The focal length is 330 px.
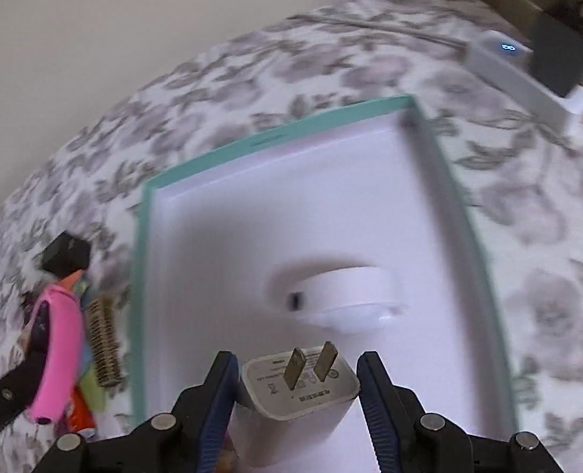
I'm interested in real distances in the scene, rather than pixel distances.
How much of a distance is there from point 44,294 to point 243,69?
1.039ft

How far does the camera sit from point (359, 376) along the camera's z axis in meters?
0.11

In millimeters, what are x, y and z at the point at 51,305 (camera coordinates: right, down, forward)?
(-112, 29, 122)

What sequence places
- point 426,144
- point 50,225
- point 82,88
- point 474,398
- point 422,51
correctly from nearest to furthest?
point 474,398
point 426,144
point 422,51
point 50,225
point 82,88

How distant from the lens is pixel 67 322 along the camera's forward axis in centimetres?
11.9

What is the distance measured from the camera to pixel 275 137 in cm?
24.6

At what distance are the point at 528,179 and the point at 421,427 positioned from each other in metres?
0.20

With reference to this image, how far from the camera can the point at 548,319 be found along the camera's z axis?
15.0cm

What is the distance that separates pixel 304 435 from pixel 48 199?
503 mm

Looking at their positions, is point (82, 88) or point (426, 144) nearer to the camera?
point (426, 144)

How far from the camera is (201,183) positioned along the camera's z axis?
0.908 ft

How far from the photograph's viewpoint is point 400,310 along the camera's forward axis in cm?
16.9

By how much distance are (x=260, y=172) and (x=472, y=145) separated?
0.17 metres

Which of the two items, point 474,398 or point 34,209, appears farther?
point 34,209

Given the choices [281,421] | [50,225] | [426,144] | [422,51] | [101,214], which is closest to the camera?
[281,421]

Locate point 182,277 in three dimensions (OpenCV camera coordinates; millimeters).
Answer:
(-85, 31, 247)

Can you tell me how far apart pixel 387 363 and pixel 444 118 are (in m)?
0.19

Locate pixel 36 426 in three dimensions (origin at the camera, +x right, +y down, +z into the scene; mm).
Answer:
(-296, 206, 245)

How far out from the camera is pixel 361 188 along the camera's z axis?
227 millimetres

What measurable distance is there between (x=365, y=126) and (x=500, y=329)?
0.17m

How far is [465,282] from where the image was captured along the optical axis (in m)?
0.18

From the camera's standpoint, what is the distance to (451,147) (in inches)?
8.67

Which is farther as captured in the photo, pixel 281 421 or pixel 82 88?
pixel 82 88
